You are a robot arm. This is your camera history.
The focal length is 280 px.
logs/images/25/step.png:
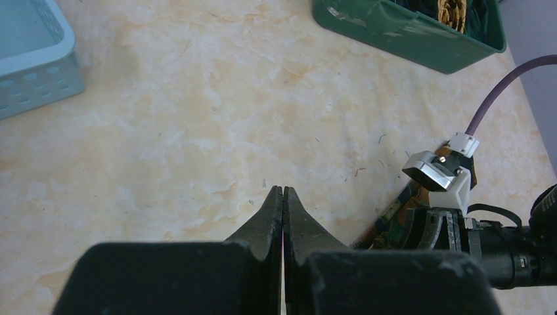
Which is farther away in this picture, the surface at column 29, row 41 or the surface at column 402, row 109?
surface at column 402, row 109
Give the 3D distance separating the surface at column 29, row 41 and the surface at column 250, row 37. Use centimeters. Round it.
22
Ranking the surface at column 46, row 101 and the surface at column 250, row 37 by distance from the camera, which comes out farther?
surface at column 250, row 37
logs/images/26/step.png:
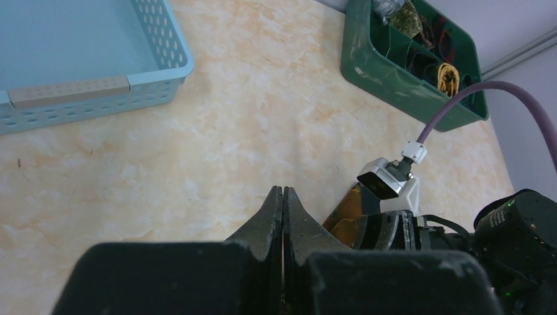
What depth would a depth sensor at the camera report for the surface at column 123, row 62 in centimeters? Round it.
33
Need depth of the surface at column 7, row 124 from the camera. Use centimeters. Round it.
24
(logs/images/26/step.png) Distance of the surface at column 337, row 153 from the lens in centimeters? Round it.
44
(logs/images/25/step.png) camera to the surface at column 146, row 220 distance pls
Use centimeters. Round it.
26
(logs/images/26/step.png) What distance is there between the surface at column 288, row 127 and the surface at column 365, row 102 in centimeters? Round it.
18
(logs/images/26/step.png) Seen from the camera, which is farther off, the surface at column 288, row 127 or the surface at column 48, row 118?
surface at column 288, row 127
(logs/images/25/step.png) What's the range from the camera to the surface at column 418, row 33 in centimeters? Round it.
40
